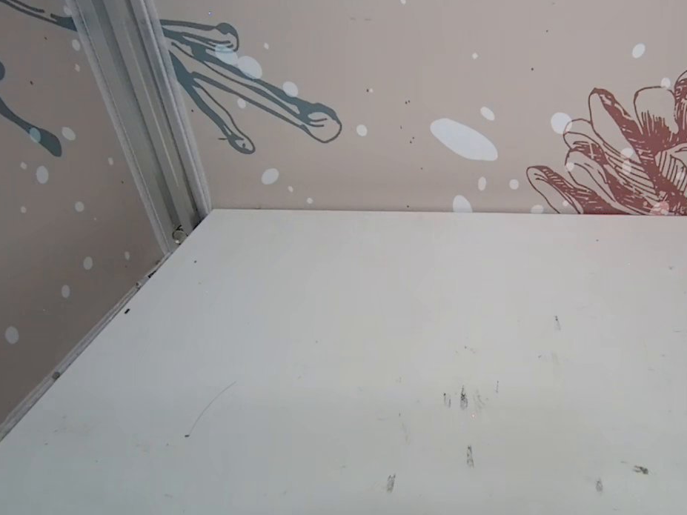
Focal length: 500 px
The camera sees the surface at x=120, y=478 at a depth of 0.269 m.
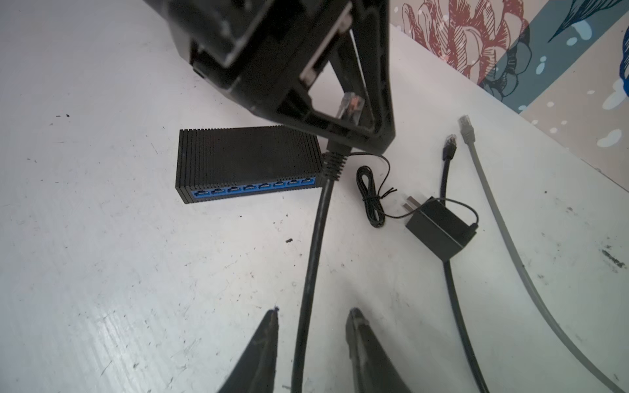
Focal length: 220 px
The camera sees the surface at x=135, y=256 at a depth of 0.187 m.
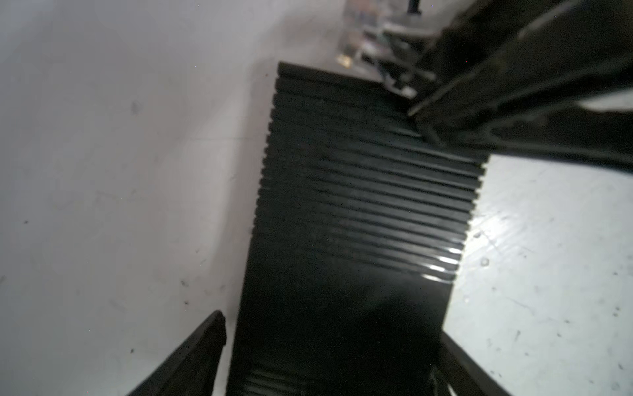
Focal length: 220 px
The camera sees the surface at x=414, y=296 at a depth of 0.070 m.
